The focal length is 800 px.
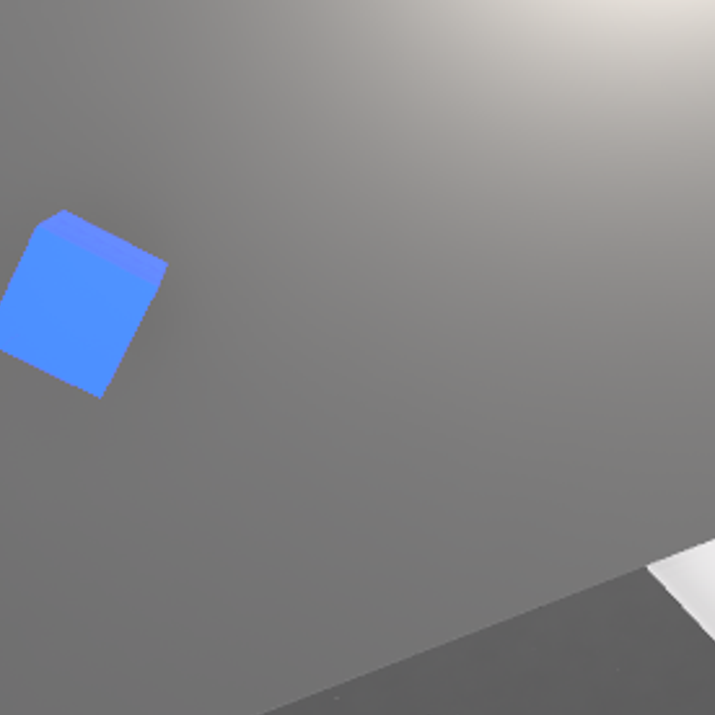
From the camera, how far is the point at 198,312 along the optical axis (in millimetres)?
188

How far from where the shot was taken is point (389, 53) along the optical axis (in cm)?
17.8

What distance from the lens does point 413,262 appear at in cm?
19.3

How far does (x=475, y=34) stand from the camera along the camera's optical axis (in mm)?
180

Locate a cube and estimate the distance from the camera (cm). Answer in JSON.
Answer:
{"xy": [76, 301], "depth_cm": 15.6}

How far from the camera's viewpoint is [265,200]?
183 mm

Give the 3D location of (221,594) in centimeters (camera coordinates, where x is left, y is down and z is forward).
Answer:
(3.6, 6.2, 21.1)

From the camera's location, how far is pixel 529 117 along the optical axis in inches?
7.38

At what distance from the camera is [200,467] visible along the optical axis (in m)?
0.200

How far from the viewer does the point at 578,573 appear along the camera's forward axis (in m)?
0.224
